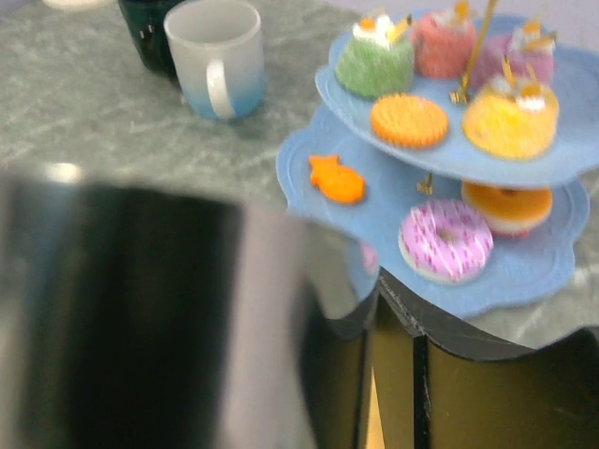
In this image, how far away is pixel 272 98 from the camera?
0.446 metres

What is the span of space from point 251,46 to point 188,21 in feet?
0.258

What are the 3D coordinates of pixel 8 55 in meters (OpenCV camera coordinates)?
(-0.351, -0.204, 0.492)

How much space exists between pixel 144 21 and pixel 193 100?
3.66 inches

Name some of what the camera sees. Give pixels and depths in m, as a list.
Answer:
- round orange biscuit (408,120): 0.249 m
- pink sprinkled doughnut (445,239): 0.296 m

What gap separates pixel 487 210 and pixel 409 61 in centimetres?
13.0

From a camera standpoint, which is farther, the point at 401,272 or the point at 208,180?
the point at 208,180

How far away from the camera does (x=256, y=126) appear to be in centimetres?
41.8

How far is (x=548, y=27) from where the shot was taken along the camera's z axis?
449mm

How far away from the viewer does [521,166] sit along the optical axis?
237 millimetres

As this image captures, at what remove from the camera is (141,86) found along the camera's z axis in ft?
1.501

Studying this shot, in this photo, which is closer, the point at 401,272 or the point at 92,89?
the point at 401,272

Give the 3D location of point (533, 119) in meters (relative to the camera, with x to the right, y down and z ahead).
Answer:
(0.134, -0.060, 0.228)

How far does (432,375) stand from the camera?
0.071m

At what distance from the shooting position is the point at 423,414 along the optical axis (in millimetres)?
75

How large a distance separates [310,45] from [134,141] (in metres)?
0.249

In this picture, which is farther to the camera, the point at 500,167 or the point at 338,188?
the point at 338,188

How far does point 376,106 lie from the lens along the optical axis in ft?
0.849
